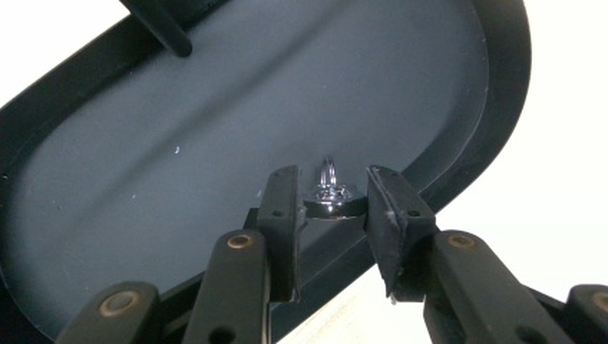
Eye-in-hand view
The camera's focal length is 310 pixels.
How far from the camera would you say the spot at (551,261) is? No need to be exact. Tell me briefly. 8 in or so.
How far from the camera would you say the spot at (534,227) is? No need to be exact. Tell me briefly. 7 in or so.
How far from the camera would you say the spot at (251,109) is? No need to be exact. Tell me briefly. 7 in or so.
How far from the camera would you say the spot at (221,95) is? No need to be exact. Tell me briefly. 7 in or so.
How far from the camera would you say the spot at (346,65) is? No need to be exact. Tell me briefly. 7 in or so.
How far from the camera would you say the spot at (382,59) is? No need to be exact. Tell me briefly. 7 in or so.
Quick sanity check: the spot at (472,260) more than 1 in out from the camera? yes
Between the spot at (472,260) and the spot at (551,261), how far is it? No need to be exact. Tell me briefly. Estimated: 7 in.
